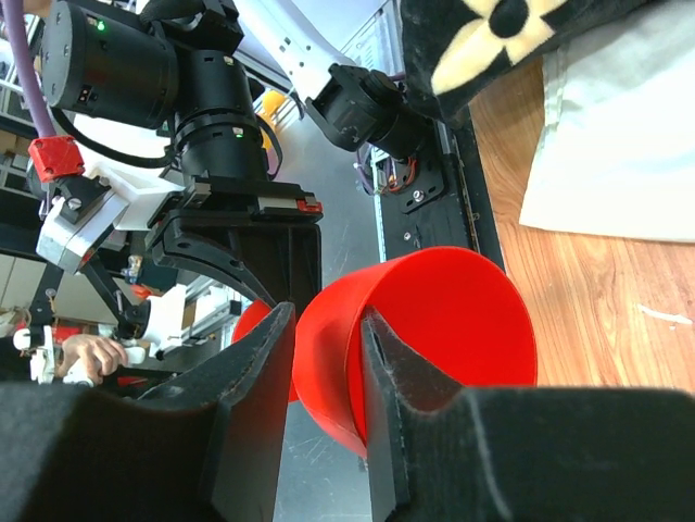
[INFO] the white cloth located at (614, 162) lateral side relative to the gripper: Right.
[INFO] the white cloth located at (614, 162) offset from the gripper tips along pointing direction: 0.19m.
